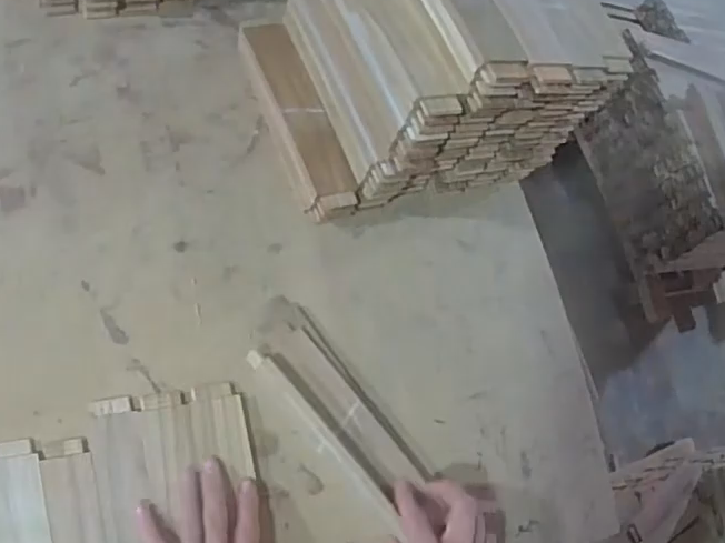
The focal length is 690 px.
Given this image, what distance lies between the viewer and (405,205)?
73.1cm

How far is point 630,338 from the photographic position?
6.064ft

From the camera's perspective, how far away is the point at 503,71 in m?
0.533

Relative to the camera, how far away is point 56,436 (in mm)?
527

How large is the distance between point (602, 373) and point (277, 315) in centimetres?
144.4

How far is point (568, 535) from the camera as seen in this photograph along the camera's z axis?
2.191 ft

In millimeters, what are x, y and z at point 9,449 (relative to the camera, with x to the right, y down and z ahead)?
(-297, 145, 509)

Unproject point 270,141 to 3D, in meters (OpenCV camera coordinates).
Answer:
(-0.091, -0.137, 0.705)

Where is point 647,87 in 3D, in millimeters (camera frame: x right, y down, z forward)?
(780, -524, 1693)

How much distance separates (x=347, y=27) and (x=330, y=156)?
0.435ft

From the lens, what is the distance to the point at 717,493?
4.442 feet

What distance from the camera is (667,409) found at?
1.868 m

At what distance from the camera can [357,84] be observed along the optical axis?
618mm

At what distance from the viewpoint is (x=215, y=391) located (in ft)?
1.931
